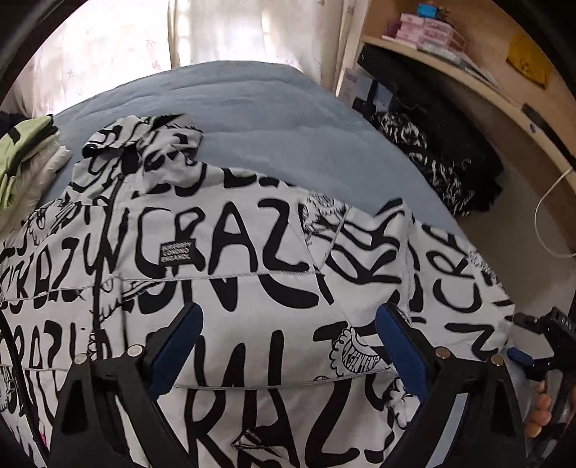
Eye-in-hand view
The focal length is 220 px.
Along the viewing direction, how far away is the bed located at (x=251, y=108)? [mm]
Approx. 432 mm.
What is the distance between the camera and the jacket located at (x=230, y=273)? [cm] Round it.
Approx. 21 cm.
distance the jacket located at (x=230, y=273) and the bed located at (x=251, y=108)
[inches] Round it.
Approx. 16 in.
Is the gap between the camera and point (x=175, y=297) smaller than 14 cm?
No.
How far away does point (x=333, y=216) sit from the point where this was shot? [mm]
Approx. 269 mm.
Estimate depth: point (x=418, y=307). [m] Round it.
Approx. 0.21 m.
